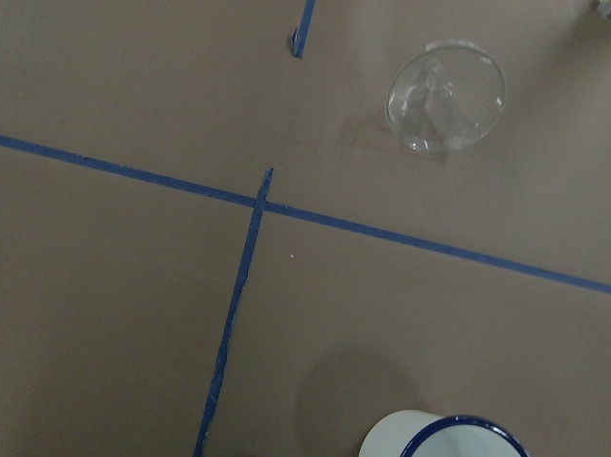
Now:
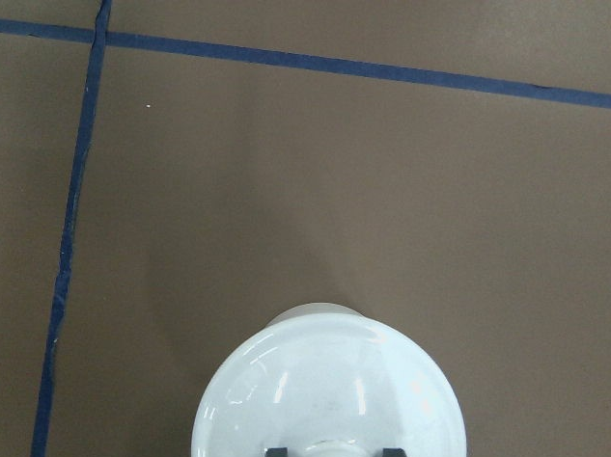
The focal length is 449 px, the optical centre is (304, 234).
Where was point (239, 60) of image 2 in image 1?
[356, 231]
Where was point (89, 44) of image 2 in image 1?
[252, 209]
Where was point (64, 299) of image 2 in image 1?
[216, 398]
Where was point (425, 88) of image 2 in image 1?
[474, 263]
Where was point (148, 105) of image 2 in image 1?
[291, 257]
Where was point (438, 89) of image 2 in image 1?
[482, 264]
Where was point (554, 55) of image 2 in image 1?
[549, 250]
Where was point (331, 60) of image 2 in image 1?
[415, 238]
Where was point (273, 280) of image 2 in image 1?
[375, 391]
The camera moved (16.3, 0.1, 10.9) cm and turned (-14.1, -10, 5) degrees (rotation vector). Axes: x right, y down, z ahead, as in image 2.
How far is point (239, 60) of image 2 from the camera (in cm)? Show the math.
Match in image 1: (356, 231)
Lens distortion: small
Without the rotation = (356, 231) rotated by (14.1, 10, -5) degrees = (436, 107)
Parallax in x = 436 − 239 = 197 px
Pixels from centre = 436 − 304 = 132 px
Depth = (focal length × move right − pixels from centre × move ahead) / parallax = (449 × 16.3 − 132 × 10.9) / 197 = (7318.7 − 1438.8) / 197 = 5879.9 / 197 = 29.8 cm
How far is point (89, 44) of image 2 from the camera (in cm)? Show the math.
Match in image 1: (252, 209)
Lens distortion: small
Without the rotation = (252, 209) rotated by (14.1, 10, -5) degrees = (323, 96)
Parallax in x = 323 − 89 = 234 px
Pixels from centre = 323 − 304 = 19 px
Depth = (focal length × move right − pixels from centre × move ahead) / parallax = (449 × 16.3 − 19 × 10.9) / 234 = (7318.7 − 207.1) / 234 = 7111.6 / 234 = 30.4 cm
